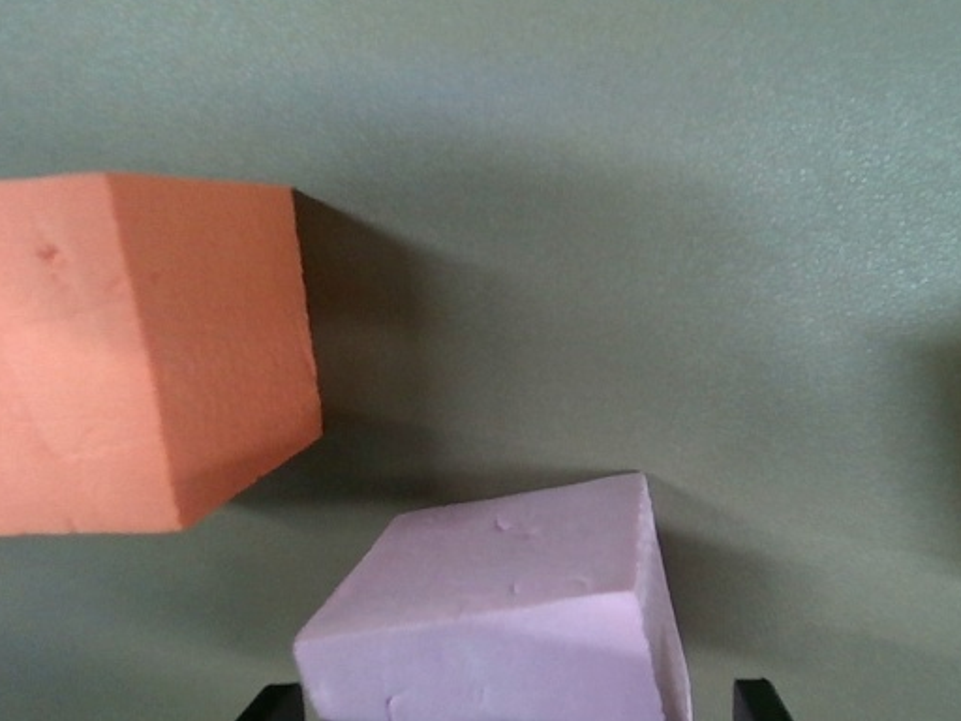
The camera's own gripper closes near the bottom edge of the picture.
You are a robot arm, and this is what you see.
### I need to point straight at the orange-red block @ (141, 363). How much left/right, how much up/down? Roughly is fine. Spell it out.
Six centimetres left, eight centimetres up

### Move the jaws to point at the pink block @ (496, 678): how far each way? Roughly is fine. Spell it out.
Zero centimetres left, two centimetres up

